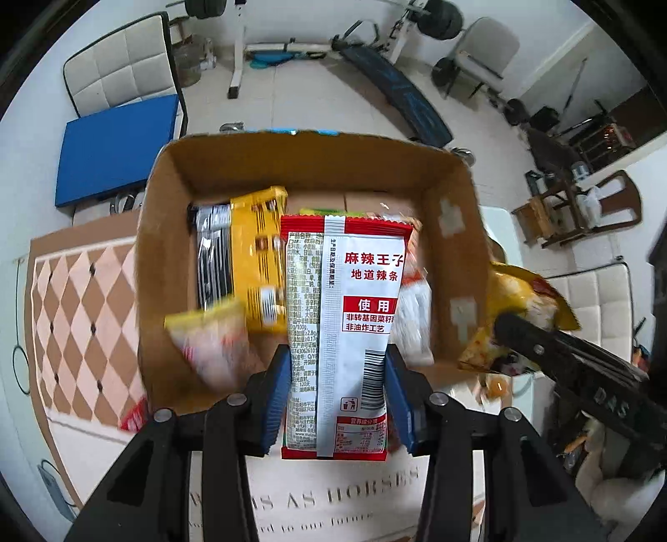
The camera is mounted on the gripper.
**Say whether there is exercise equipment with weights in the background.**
Yes, there is a weight bench with a barbell in the background.

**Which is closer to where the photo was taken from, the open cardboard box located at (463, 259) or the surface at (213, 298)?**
Between the open cardboard box located at (463, 259) and the surface at (213, 298), the lens is nearest to the surface at (213, 298).

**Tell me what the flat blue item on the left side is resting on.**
A white cushioned chair

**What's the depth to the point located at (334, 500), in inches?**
The point located at (334, 500) lies at roughly 10.2in from the camera.

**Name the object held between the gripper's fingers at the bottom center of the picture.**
It is a red and white snack packet with Chinese writing on it.

